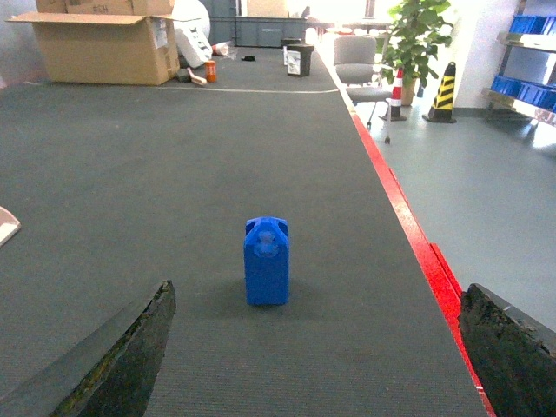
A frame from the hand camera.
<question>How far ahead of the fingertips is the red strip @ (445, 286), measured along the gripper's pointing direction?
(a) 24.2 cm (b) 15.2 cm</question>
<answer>(a) 24.2 cm</answer>
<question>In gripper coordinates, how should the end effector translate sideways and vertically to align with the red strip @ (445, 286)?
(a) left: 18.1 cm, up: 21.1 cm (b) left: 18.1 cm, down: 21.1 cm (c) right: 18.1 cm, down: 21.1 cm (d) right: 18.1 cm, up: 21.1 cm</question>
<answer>(c) right: 18.1 cm, down: 21.1 cm</answer>
